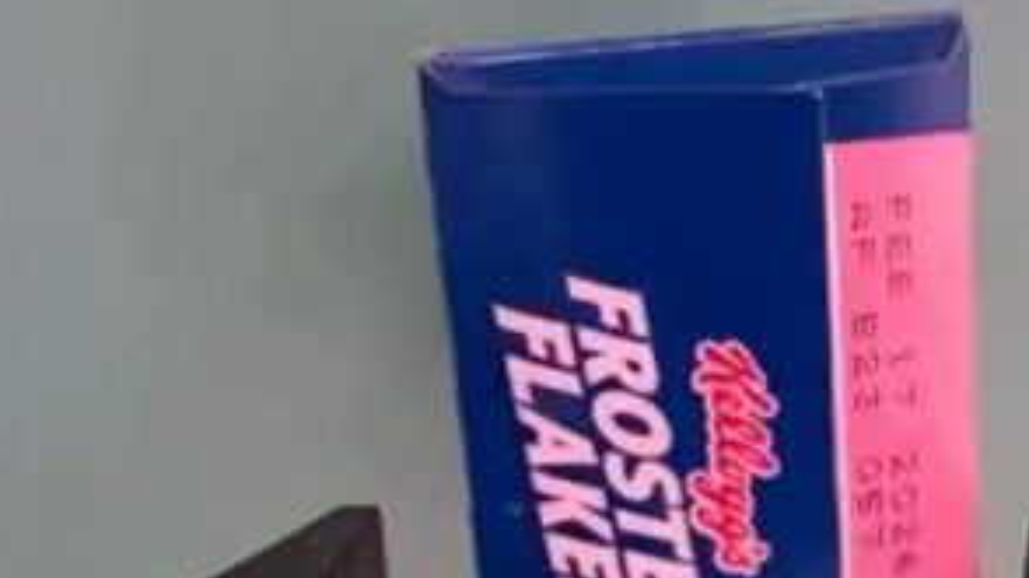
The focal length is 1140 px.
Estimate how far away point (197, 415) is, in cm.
20.9
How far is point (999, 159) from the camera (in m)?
0.210
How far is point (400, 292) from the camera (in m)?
0.207
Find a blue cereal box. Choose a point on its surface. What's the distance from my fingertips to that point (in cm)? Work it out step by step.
Where the fingertips would meet: at (713, 557), depth: about 11.0 cm
Blue cereal box: at (705, 187), depth: about 8.9 cm
Forward = object depth - fingertip depth = 8.9 - 11.0 = -2.1 cm
Right of the fingertips: about -0.3 cm
Down from the fingertips: about -3.3 cm
Total distance = sqrt(forward^2 + right^2 + down^2) = sqrt((-2.1)^2 + (-0.3)^2 + (-3.3)^2) = 3.9 cm
